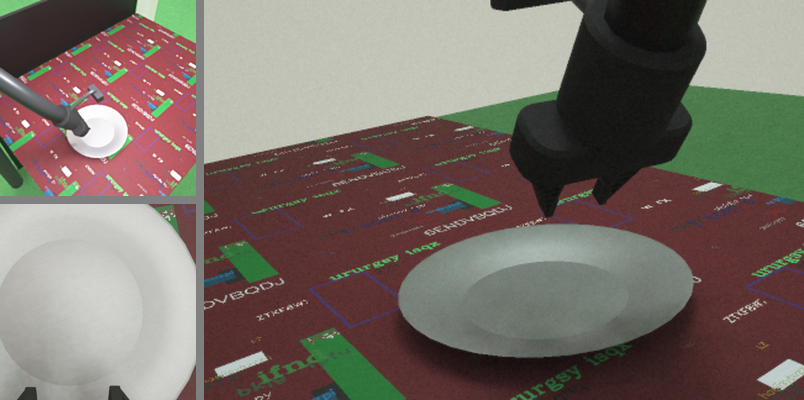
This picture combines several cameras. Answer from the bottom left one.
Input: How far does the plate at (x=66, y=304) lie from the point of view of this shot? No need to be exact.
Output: The camera sees the plate at (x=66, y=304) at a depth of 0.23 meters.
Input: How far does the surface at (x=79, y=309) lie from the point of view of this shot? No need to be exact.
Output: The camera sees the surface at (x=79, y=309) at a depth of 0.23 meters.
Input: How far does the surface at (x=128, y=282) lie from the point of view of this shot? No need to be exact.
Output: The camera sees the surface at (x=128, y=282) at a depth of 0.24 meters.
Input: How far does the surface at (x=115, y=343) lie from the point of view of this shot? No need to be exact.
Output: The camera sees the surface at (x=115, y=343) at a depth of 0.23 meters.
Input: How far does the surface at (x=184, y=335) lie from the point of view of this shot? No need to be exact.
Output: The camera sees the surface at (x=184, y=335) at a depth of 0.23 meters.
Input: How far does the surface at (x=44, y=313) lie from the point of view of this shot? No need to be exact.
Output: The camera sees the surface at (x=44, y=313) at a depth of 0.23 meters.
